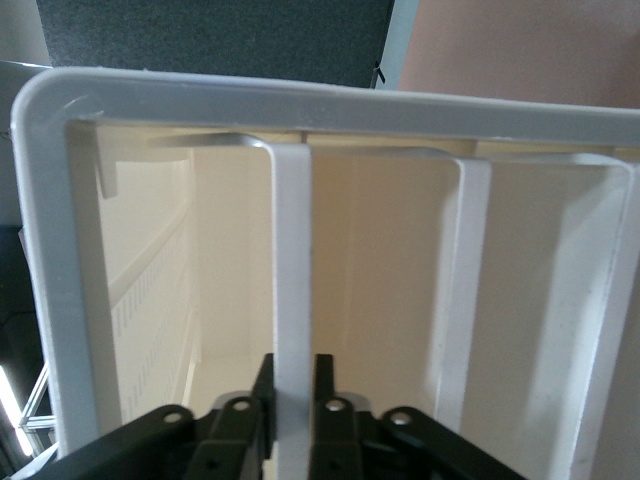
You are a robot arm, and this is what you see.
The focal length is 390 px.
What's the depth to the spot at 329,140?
123 mm
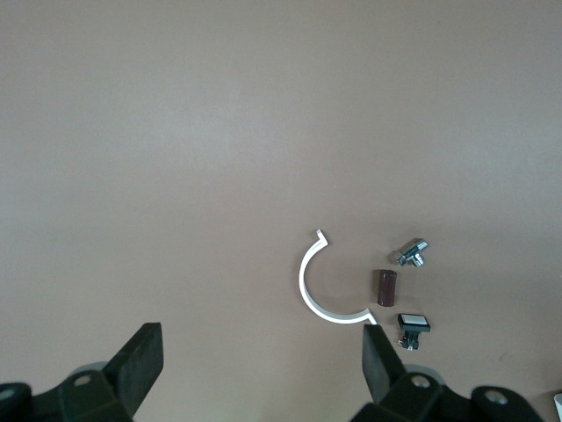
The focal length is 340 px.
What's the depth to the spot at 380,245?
619 mm
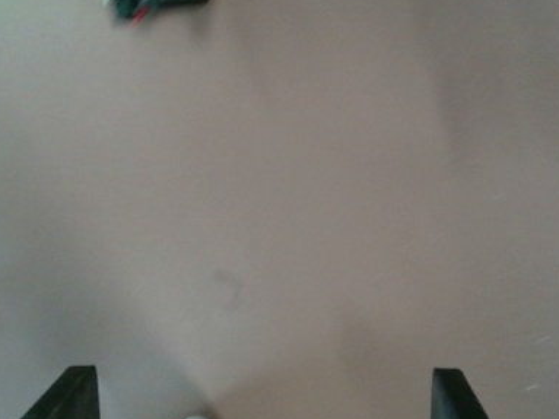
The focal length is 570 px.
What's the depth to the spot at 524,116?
219 mm
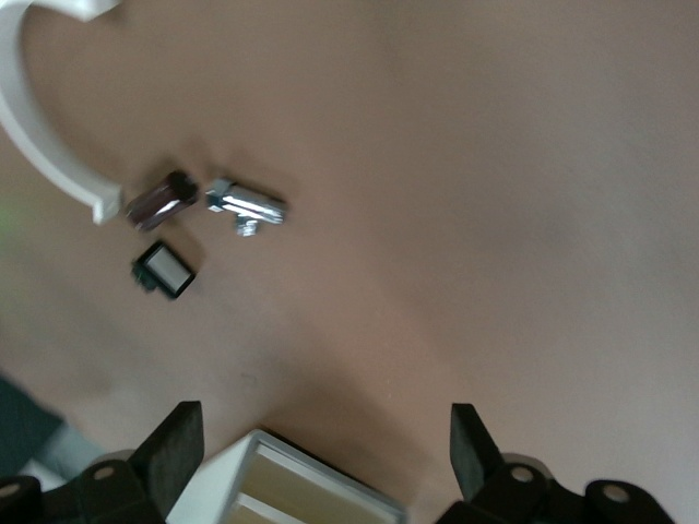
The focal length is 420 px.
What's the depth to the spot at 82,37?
291 mm
